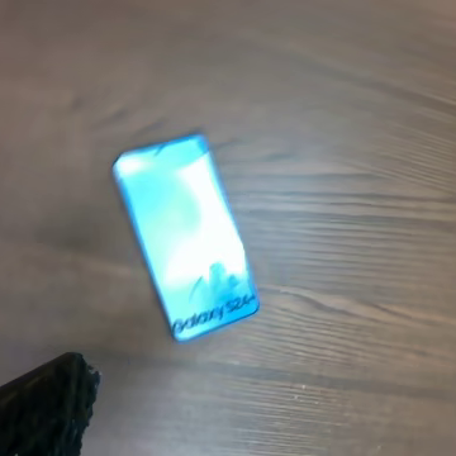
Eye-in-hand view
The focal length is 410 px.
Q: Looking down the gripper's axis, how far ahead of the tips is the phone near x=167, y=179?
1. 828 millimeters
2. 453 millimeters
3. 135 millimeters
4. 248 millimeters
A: 4
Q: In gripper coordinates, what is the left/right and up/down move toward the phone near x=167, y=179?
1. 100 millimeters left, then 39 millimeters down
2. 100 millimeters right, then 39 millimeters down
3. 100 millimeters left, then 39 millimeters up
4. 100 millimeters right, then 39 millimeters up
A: 1
